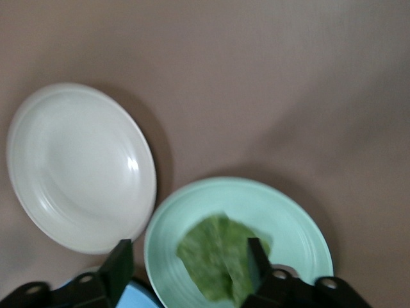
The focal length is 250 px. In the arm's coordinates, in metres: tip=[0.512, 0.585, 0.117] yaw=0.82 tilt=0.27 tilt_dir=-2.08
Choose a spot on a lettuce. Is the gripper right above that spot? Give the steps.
Lettuce: at (218, 257)
Spot straight below the gripper: (220, 195)
Error right in the image ~ 0.002 m
Error up in the image ~ -0.057 m
Image right, in the arm's axes = (cos(yaw), sin(yaw)) = (cos(0.82), sin(0.82)) = (0.682, 0.731)
Image up, in the arm's axes = (-sin(yaw), cos(yaw)) = (-0.731, 0.682)
Move = error right * image right + error up * image up = 0.002 * (0.682, 0.731) + (-0.057) * (-0.731, 0.682) = (0.043, -0.037) m
Goal = tip + move = (0.512, 0.585) + (0.043, -0.037) = (0.555, 0.548) m
Length of the move = sqrt(0.043**2 + (-0.037)**2) = 0.057 m
Lined up (within 0.02 m)? 0.057 >= 0.02, so no
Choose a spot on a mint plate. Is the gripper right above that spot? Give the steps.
Mint plate: at (286, 215)
Spot straight below the gripper: (220, 195)
Error right in the image ~ 0.067 m
Error up in the image ~ -0.016 m
Image right, in the arm's axes = (cos(yaw), sin(yaw)) = (cos(0.82), sin(0.82)) = (0.682, 0.731)
Image up, in the arm's axes = (-sin(yaw), cos(yaw)) = (-0.731, 0.682)
Move = error right * image right + error up * image up = 0.067 * (0.682, 0.731) + (-0.016) * (-0.731, 0.682) = (0.057, 0.038) m
Goal = tip + move = (0.512, 0.585) + (0.057, 0.038) = (0.569, 0.623) m
Length of the move = sqrt(0.057**2 + 0.038**2) = 0.069 m
Lined up (within 0.02 m)? 0.069 >= 0.02, so no
